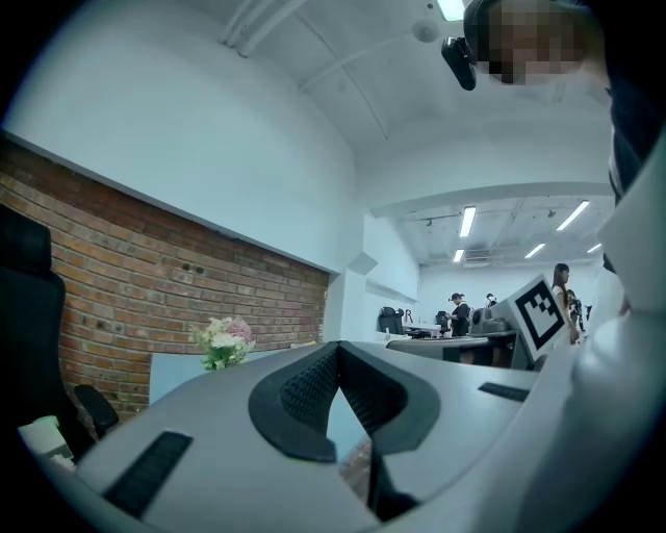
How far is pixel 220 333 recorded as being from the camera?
1.091 ft

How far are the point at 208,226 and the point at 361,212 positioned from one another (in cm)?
129.8

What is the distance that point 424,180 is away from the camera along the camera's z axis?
1302mm

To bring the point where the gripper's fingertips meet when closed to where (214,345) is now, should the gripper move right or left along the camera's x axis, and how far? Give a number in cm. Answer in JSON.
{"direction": "left", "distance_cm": 30.1}

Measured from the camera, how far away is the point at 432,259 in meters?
5.093

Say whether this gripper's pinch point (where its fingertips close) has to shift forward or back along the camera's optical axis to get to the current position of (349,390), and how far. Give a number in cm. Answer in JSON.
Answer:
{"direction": "back", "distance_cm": 2.1}

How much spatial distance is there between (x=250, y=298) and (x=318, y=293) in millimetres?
648

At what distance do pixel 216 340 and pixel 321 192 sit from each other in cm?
130.3

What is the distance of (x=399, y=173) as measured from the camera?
1485mm

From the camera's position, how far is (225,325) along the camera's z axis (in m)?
0.355

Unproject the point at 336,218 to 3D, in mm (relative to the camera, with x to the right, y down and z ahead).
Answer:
(12, -443, 1471)

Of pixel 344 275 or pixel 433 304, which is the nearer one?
pixel 344 275

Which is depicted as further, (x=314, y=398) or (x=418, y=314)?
(x=418, y=314)

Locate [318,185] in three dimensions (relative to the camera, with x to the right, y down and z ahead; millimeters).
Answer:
(-144, -685, 1286)

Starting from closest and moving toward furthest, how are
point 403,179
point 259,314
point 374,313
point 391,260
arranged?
1. point 259,314
2. point 403,179
3. point 374,313
4. point 391,260

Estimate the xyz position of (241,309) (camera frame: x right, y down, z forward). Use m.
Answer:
(-0.564, 0.275, 0.850)

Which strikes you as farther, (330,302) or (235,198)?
(330,302)

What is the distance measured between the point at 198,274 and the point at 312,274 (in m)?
0.871

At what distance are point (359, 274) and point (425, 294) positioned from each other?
15.800ft

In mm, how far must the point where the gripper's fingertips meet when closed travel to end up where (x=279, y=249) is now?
924

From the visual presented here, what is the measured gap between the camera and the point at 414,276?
4714 mm

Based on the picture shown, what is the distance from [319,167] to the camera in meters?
1.310

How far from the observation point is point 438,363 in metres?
0.065

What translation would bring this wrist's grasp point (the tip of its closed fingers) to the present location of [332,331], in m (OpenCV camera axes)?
(-0.035, 0.555, 1.242)

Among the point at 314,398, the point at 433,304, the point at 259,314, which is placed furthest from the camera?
the point at 433,304

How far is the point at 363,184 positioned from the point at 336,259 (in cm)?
98.5

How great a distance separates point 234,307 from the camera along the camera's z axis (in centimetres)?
81.4
